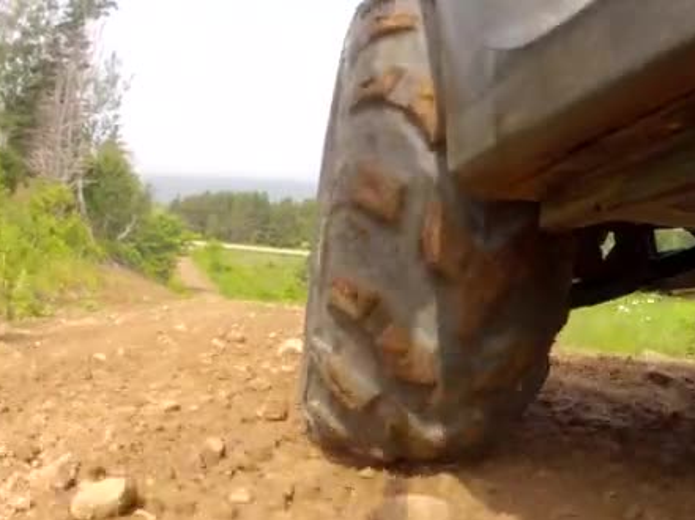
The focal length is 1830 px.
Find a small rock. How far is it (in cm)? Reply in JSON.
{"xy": [103, 500], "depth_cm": 149.6}
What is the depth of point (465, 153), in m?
1.430
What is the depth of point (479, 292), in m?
1.495
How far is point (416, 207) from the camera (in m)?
1.484
